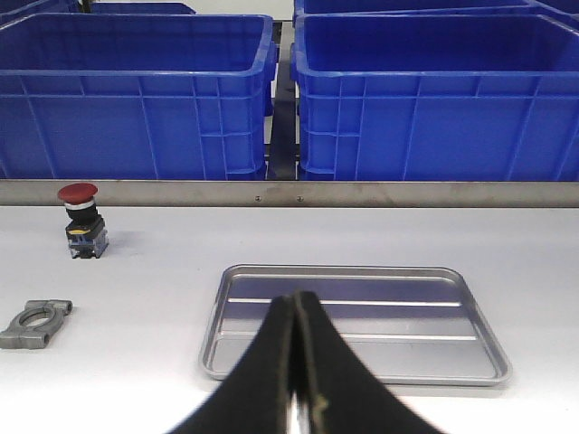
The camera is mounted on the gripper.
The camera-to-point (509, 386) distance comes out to 0.33 m.
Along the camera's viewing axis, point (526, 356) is 0.36 m out.
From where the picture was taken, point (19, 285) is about 0.45 m away.
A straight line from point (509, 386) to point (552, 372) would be 0.04 m long.
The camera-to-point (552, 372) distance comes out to 0.34 m.
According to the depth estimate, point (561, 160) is 0.57 m from the camera.
